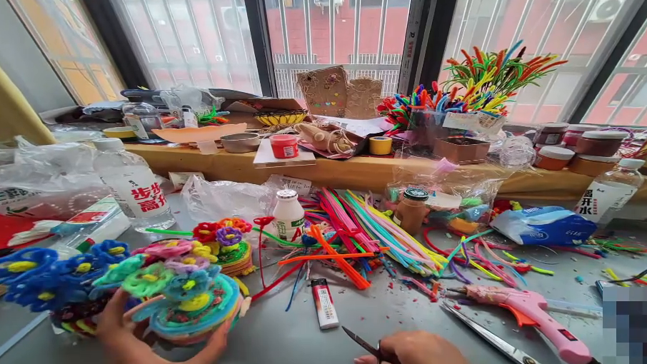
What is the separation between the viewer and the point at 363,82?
40.22 inches

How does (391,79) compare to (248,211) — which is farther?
(391,79)

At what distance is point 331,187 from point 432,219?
267 millimetres

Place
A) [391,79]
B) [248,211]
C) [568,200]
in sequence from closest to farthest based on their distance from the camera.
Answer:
[248,211] → [568,200] → [391,79]

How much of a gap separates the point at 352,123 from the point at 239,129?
0.408 m

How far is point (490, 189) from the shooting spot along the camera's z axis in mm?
423

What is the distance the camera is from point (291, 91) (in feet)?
3.731

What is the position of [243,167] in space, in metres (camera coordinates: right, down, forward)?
(-0.211, -0.053, 0.647)

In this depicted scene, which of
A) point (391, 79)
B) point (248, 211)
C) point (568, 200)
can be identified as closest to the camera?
point (248, 211)

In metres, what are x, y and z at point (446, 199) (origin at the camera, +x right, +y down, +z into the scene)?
(0.263, 0.050, 0.452)

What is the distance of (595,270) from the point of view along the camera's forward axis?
13.27 inches

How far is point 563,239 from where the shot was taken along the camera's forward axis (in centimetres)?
38.5

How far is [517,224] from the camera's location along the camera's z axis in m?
0.379

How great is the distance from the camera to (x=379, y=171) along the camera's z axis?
0.509m

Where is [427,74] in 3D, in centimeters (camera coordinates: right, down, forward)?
(42.6, -58.2, 89.5)

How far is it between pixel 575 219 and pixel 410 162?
339mm

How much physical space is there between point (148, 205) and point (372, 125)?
74.2 cm

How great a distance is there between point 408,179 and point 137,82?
59.37 inches

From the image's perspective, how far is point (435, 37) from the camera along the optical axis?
0.842 metres

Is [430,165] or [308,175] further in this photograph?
[308,175]

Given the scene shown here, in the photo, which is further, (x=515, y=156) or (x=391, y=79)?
(x=391, y=79)

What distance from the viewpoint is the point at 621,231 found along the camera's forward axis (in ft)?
1.477

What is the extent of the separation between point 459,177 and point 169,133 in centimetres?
77.4
